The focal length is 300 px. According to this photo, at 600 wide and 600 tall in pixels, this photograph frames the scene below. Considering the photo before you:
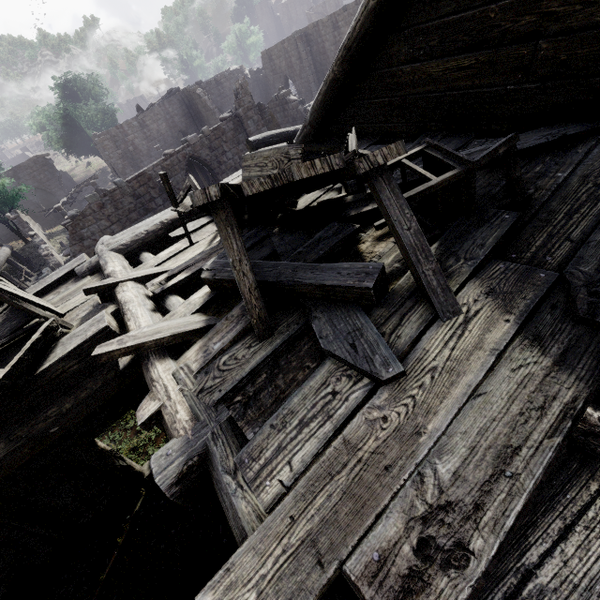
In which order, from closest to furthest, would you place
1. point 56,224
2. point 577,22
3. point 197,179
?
point 577,22, point 197,179, point 56,224

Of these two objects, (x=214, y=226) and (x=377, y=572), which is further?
(x=214, y=226)

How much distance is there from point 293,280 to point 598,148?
2.87 metres

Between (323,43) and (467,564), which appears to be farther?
(323,43)

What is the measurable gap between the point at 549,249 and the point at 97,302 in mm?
4991

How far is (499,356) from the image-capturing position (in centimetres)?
163

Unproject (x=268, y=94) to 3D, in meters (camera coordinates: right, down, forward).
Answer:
(-3.85, -25.25, 36.81)

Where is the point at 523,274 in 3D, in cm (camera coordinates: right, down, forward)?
(141, -16, 189)

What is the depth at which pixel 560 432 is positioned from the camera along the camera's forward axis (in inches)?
51.1

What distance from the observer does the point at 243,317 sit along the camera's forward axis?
8.64 ft

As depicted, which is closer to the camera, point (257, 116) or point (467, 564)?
point (467, 564)

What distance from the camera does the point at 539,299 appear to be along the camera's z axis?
5.77 ft

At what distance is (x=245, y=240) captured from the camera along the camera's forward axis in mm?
3840

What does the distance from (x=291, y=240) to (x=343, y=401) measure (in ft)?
6.75

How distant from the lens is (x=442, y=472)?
1.35 meters

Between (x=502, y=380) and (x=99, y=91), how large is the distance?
207 ft

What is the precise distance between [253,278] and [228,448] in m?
1.15

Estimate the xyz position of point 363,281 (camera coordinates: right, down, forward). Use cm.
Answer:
(44, -13, 207)

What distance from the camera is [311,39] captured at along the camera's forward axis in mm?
28000

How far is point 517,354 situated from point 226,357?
193 cm

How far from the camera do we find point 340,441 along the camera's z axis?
62.9 inches

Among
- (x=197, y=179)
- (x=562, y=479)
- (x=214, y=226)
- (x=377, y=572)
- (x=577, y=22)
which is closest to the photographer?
(x=377, y=572)

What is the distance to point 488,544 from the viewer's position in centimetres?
114
